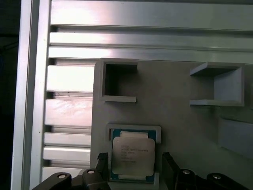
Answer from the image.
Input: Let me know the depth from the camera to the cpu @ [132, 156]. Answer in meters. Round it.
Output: Estimated at 0.16 m.
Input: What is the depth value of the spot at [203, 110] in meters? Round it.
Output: It's roughly 0.17 m from the lens.
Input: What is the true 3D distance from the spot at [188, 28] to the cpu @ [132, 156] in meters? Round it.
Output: ~0.16 m
